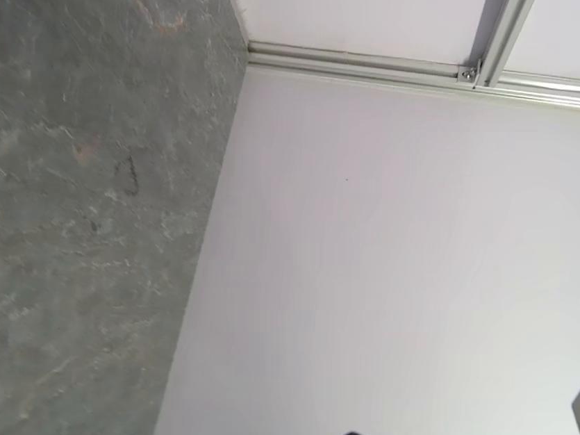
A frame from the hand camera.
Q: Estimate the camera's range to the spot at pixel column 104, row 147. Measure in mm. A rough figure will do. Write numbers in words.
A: four hundred thirty-two millimetres
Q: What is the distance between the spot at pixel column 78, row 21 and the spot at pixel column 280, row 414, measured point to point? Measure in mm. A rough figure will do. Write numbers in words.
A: five hundred twenty-seven millimetres
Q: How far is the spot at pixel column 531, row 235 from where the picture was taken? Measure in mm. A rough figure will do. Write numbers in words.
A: six hundred ninety millimetres
